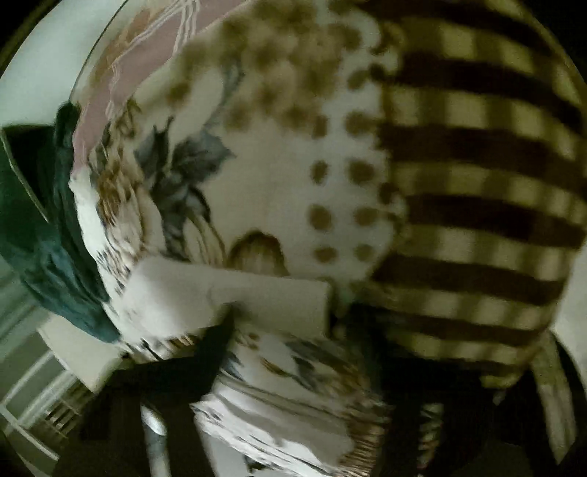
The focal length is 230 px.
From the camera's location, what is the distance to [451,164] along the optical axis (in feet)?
0.216

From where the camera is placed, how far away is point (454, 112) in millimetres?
56

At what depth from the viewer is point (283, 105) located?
8.6 centimetres

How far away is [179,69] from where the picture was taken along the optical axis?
9.8 centimetres

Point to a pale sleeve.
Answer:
(256,297)

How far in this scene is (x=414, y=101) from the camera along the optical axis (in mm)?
62

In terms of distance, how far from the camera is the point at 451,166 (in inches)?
2.61

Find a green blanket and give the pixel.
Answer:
(44, 235)

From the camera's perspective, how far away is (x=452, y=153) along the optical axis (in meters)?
0.064
